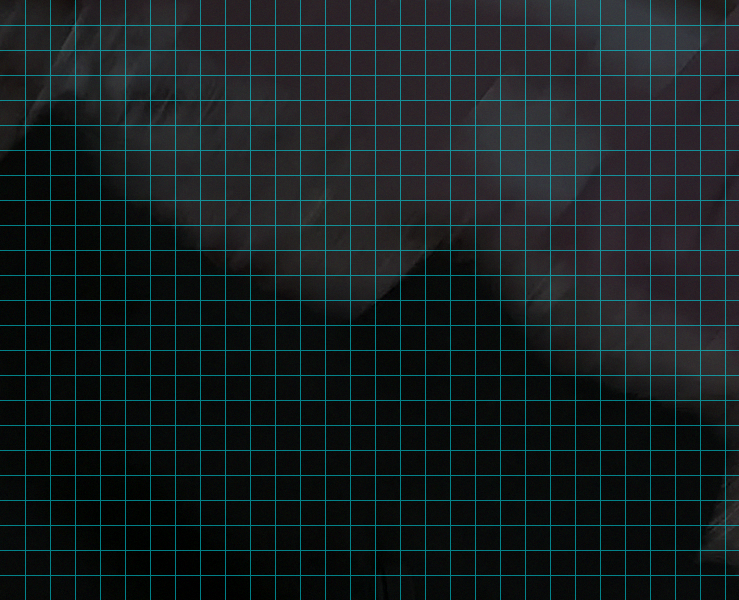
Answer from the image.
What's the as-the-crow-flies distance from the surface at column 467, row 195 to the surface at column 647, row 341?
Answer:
approx. 0.360 m
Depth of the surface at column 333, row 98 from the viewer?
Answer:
approx. 1.135 m
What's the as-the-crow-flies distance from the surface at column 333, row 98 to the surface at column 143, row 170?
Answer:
approx. 0.427 m
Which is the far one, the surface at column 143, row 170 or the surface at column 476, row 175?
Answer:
the surface at column 476, row 175
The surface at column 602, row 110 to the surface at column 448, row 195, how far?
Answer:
approx. 0.281 m
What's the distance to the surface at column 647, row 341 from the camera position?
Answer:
approx. 0.979 m
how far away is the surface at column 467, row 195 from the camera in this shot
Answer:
approx. 1.096 m
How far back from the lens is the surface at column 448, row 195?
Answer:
approx. 1.107 m
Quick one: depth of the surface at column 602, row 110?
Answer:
approx. 0.989 m
